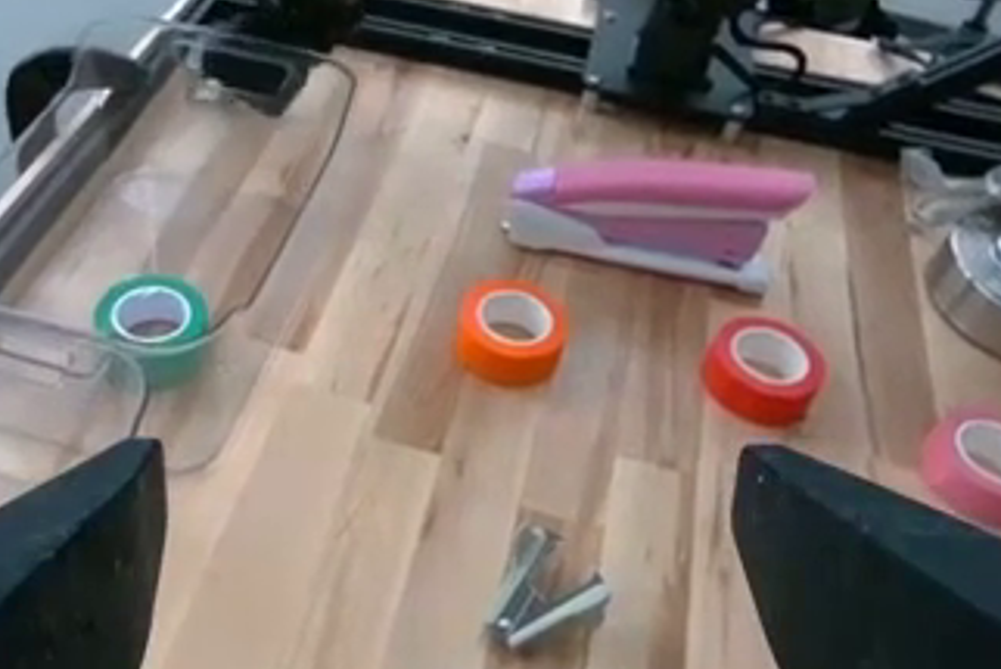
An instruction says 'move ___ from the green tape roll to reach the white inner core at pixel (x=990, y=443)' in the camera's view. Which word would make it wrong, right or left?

left

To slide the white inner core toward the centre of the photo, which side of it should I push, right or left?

right

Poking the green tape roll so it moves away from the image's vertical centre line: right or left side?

right

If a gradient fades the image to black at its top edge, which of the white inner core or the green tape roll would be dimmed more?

the green tape roll

